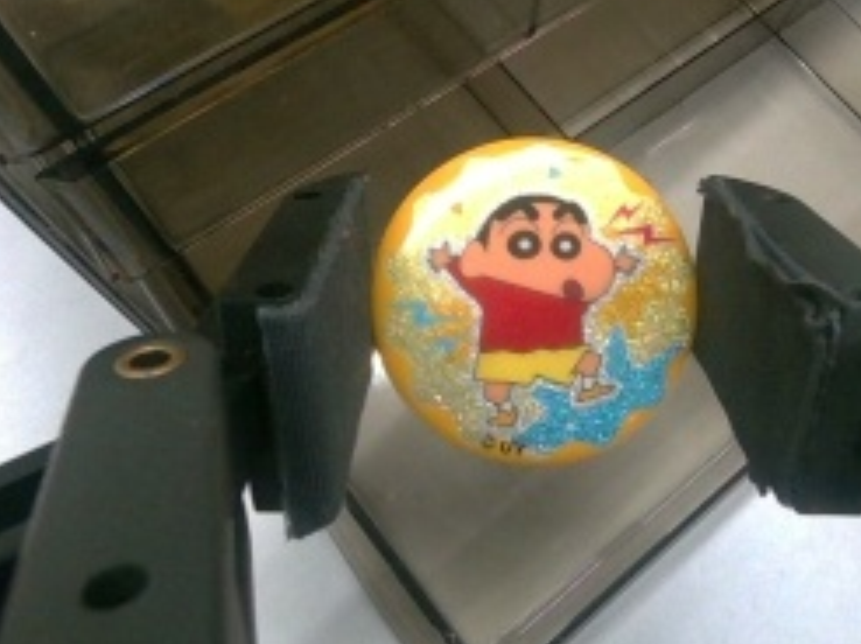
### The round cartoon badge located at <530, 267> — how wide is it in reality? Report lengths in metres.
0.045 m

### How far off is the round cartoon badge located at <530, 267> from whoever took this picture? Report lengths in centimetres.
10.3 cm

